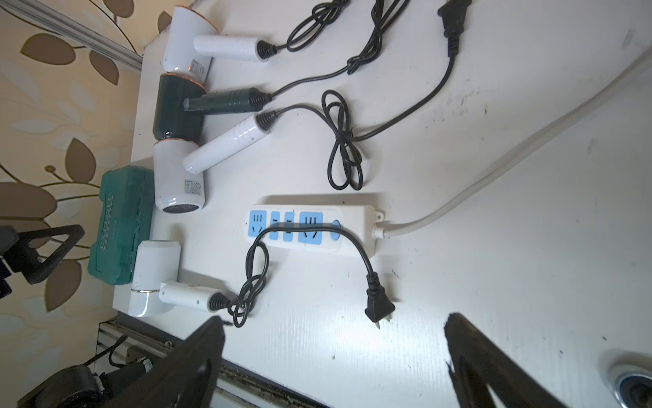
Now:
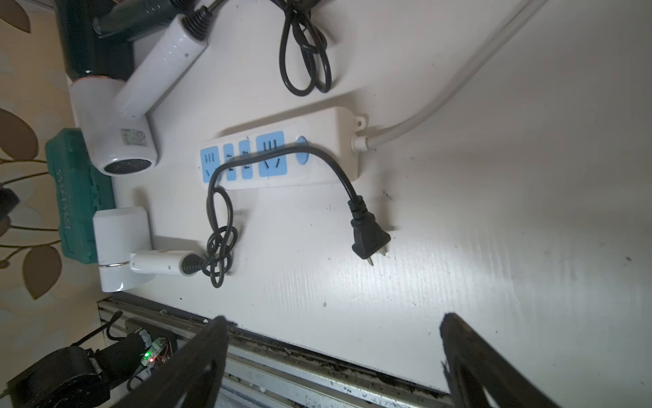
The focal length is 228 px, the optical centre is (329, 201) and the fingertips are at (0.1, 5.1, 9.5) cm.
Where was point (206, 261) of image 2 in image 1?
[232, 302]
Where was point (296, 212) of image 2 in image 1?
[320, 273]
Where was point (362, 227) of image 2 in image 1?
[375, 297]
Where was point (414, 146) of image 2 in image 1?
[418, 241]
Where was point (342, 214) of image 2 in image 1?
[357, 281]
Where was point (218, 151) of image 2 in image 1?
[266, 215]
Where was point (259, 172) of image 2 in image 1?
[298, 238]
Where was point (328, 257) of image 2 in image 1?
[342, 315]
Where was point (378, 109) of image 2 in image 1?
[393, 209]
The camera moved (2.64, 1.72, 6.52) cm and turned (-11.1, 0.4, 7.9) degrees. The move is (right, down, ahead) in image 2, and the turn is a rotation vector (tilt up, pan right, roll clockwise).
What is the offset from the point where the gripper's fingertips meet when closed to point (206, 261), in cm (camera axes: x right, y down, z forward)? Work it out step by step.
Same point in image 1: (232, 302)
Lens distortion: small
Without the rotation = (232, 302) rotated by (11.1, -0.4, -7.9) degrees = (248, 264)
Disparity in x = 248 - 206 = 42 px
Pixels from centre = 248 - 329 = -81 px
Depth = (focal length * move right - pixels from centre * move ahead) / disparity = (228 * 2.64 - (-81) * 6.52) / 42 = (601.92 - (-528.12)) / 42 = 1130.04 / 42 = 26.9 cm
Right of the camera ~ -14.5 cm
Down from the camera ~ 6.7 cm
Offset = (right, down, depth) - fingertips = (-14.5, 6.7, 26.9) - (0.1, 5.1, 9.5) = (-14.6, 1.6, 17.4) cm
Would the fingertips close on that exact spot? no
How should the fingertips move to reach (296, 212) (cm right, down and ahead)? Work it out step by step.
Same point in image 1: (320, 273)
Lens distortion: small
Without the rotation = (320, 273) rotated by (11.1, -0.4, -7.9) degrees = (325, 227)
Disparity in x = 325 - 296 = 29 px
Pixels from centre = 325 - 329 = -4 px
Depth = (focal length * move right - pixels from centre * move ahead) / disparity = (228 * 2.64 - (-4) * 6.52) / 29 = (601.92 - (-26.08)) / 29 = 628 / 29 = 21.7 cm
Right of the camera = (x - centre x) * depth / focal length = (296 - 329) * 21.7 / 228 = -3.1 cm
Down from the camera = (y - centre y) * depth / focal length = (212 - 201) * 21.7 / 228 = 1.0 cm
Offset = (right, down, depth) - fingertips = (-3.1, 1.0, 21.7) - (0.1, 5.1, 9.5) = (-3.2, -4.1, 12.2) cm
Would the fingertips close on that exact spot? no
